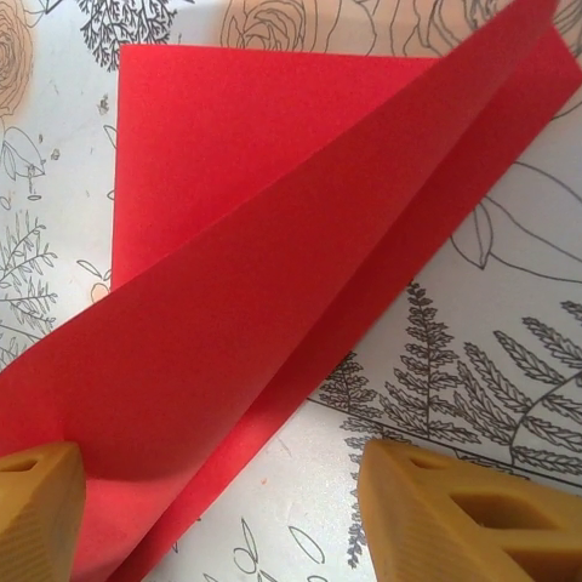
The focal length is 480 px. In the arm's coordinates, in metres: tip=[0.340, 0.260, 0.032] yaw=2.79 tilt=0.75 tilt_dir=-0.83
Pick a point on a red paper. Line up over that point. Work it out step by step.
Red paper: pixel (290, 184)
Going straight down, the gripper lands at: (267, 437)
Error right in the image ≈ 0.017 m
Error up in the image ≈ 0.052 m
Image right, in the arm's axes = (cos(yaw), sin(yaw)) = (cos(2.79), sin(2.79)) = (-0.939, 0.344)
Image up, in the arm's axes = (-sin(yaw), cos(yaw)) = (-0.344, -0.939)
Move = error right × image right + error up × image up = 0.017 × (-0.939, 0.344) + 0.052 × (-0.344, -0.939) = (-0.034, -0.043) m
New position = tip + move = (0.340, 0.260) + (-0.034, -0.043) = (0.306, 0.217) m
Length of the move = √((-0.034)² + (-0.043)²) = 0.055 m
Already lined up (within 0.02 m)? 0.055 ≥ 0.02, so no
